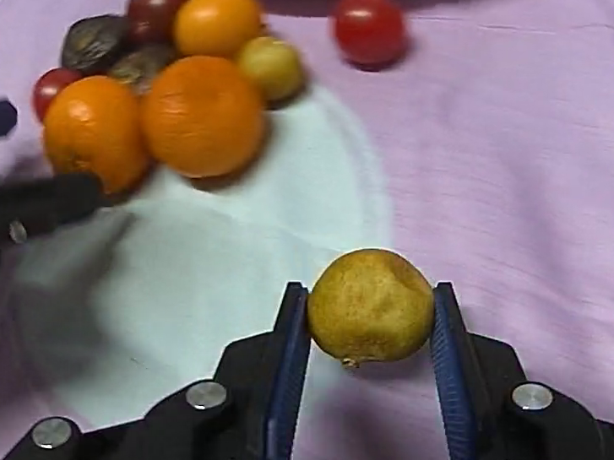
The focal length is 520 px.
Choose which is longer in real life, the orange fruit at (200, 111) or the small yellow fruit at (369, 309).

orange fruit

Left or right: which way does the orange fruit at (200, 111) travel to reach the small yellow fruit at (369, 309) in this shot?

right

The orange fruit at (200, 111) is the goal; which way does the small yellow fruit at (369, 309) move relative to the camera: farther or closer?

farther

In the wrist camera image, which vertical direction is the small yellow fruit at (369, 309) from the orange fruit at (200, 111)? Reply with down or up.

down

